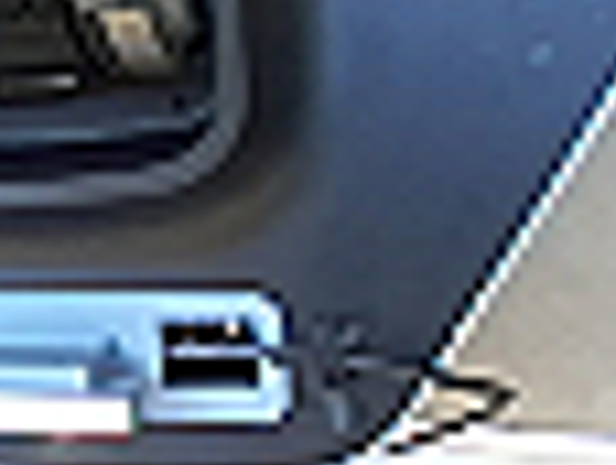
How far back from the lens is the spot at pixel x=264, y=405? Around 416 millimetres
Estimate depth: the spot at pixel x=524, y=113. Around 383 millimetres
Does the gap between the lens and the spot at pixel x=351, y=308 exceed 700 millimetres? No
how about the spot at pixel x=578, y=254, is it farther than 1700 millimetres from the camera No
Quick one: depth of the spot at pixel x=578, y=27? Around 377 millimetres
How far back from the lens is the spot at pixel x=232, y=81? Around 373 millimetres
